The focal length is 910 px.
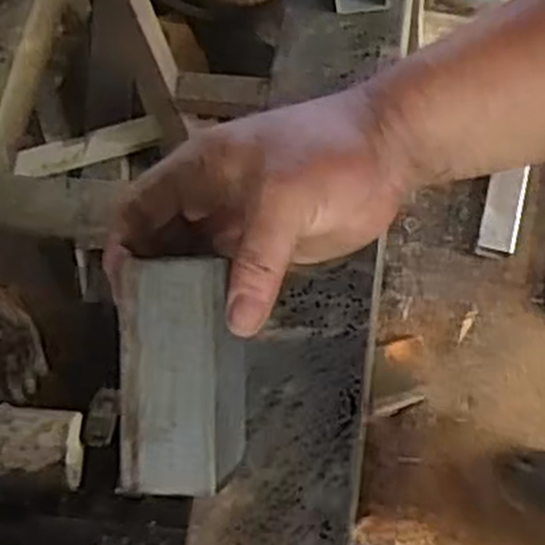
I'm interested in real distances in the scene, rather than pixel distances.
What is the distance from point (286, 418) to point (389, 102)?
244mm

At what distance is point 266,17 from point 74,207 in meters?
1.01

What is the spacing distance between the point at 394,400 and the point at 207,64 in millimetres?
689

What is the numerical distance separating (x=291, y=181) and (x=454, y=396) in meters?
1.03

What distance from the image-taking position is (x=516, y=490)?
1329 millimetres

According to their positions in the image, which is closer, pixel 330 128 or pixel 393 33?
pixel 330 128

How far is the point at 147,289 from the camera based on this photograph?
15.90 inches

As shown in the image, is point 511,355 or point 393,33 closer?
point 393,33

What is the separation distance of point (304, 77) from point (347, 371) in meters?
0.23

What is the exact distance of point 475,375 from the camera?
4.550 ft

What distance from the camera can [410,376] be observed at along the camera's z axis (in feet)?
4.37

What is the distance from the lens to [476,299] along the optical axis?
1.41 metres

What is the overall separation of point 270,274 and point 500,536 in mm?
1032

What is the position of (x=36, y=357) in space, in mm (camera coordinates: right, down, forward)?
(-366, 129, 1473)

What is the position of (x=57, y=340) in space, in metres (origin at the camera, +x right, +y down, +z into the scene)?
(-0.341, 0.105, 1.502)

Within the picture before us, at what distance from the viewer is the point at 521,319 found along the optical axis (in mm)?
1405

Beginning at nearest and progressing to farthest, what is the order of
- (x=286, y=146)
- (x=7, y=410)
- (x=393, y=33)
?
(x=286, y=146), (x=393, y=33), (x=7, y=410)

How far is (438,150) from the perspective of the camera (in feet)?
1.41

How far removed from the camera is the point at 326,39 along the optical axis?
670mm

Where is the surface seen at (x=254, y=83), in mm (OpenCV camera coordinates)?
(-24, -254, 1206)

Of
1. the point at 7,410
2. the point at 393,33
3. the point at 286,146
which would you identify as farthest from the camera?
the point at 7,410

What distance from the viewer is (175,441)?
15.91 inches

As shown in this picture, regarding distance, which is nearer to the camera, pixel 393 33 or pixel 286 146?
pixel 286 146
